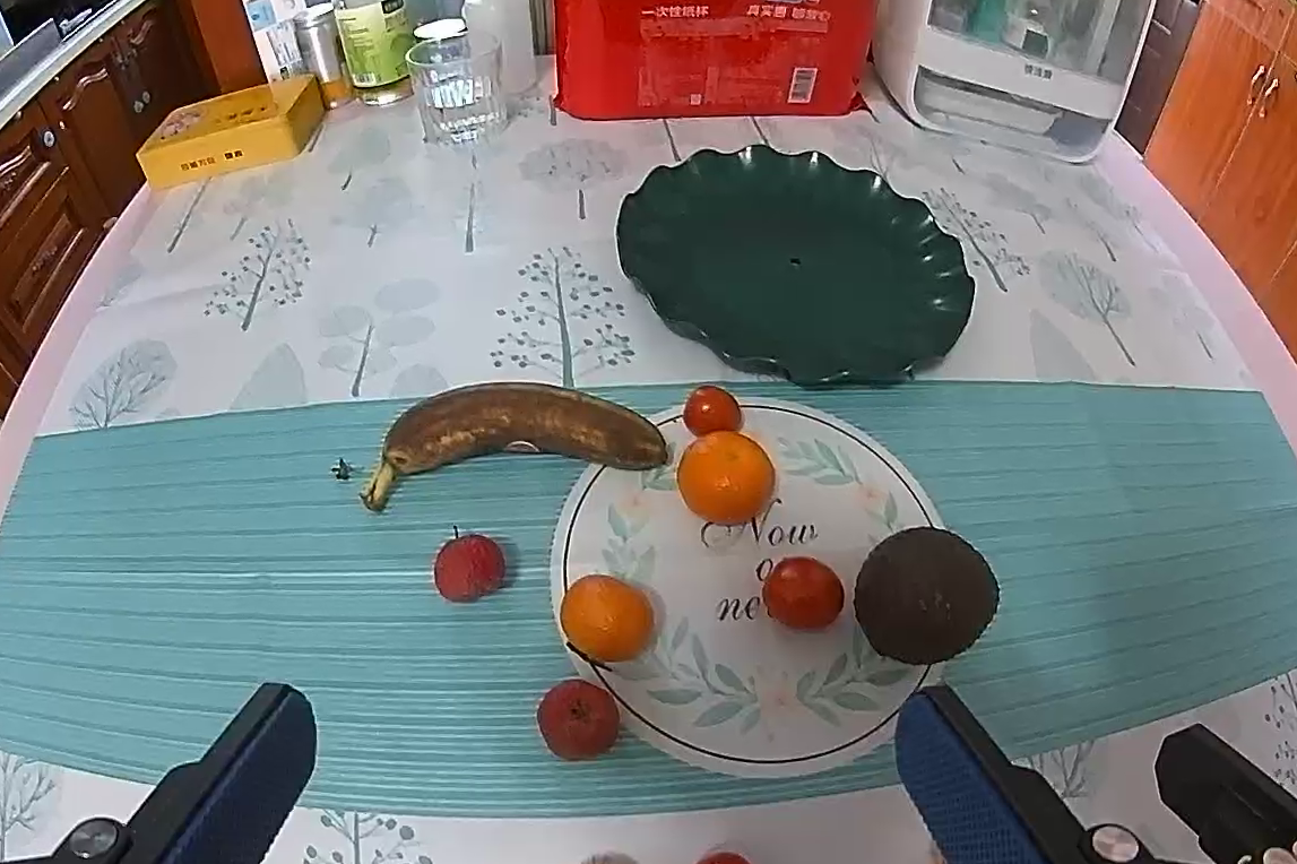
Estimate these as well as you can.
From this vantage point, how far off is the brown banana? 34.5 cm
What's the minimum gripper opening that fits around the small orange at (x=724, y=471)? 4.7 cm
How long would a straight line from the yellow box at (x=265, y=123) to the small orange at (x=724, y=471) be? 53.9 cm
